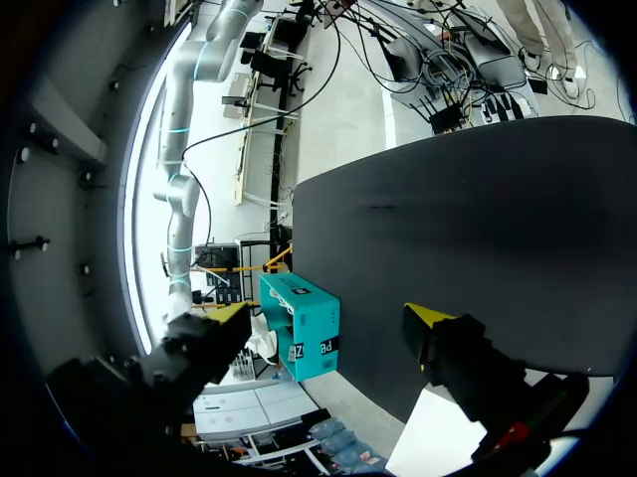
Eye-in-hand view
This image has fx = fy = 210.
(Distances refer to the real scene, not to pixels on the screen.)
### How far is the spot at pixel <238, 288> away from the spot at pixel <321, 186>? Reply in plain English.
The vector from the spot at pixel <238, 288> to the spot at pixel <321, 186> has a length of 8.5 feet.

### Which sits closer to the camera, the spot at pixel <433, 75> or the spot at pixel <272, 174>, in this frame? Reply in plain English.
Comparing the spot at pixel <433, 75> with the spot at pixel <272, 174>, the nearer to the camera is the spot at pixel <433, 75>.

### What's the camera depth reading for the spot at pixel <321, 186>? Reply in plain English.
The range from the camera to the spot at pixel <321, 186> is 2.4 feet.

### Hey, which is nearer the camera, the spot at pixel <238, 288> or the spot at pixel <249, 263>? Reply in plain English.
Looking at the spot at pixel <238, 288> and the spot at pixel <249, 263>, the camera sits closer to the spot at pixel <238, 288>.

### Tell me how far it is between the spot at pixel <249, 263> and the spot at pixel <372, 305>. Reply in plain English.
The Euclidean distance from the spot at pixel <249, 263> to the spot at pixel <372, 305> measures 10.1 feet.

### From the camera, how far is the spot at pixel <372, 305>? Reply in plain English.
The range from the camera to the spot at pixel <372, 305> is 1.7 feet.

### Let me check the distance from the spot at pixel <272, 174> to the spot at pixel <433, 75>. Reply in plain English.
The Euclidean distance from the spot at pixel <272, 174> to the spot at pixel <433, 75> measures 10.2 feet.

